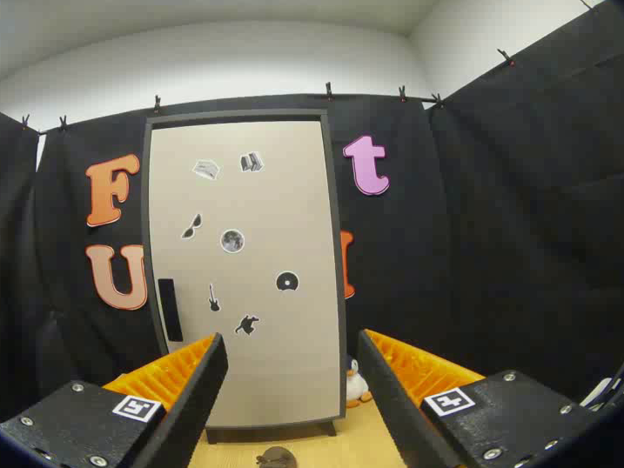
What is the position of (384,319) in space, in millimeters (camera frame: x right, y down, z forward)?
(303, 407, 1109)

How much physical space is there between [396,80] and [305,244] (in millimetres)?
1735

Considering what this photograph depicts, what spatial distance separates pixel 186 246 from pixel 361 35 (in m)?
2.154

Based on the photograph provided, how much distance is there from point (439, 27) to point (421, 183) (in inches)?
56.41

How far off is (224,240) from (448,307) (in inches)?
43.66

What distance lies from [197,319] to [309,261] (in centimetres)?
24.4

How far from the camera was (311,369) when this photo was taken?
1.715 feet

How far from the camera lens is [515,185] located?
0.866 m

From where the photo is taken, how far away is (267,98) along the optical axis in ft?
3.467

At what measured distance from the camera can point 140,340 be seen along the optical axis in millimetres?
892

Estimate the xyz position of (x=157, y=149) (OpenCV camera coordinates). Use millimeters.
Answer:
(-291, -184, 464)

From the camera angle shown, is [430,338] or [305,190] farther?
[430,338]

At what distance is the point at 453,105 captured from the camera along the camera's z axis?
1.068 meters

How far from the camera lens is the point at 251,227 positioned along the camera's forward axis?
19.63 inches

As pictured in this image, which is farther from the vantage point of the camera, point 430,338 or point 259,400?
point 430,338

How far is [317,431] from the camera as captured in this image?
61.7cm

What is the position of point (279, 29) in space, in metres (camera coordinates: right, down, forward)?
(-0.187, -1.645, 1.495)

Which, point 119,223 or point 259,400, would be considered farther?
point 119,223

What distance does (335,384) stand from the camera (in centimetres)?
53.6

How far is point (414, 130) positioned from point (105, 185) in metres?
1.397

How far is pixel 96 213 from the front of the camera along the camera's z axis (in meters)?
0.907

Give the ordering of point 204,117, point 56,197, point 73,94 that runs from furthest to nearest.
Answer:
point 73,94
point 56,197
point 204,117

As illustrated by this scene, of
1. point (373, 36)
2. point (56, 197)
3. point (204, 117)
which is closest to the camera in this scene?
point (204, 117)
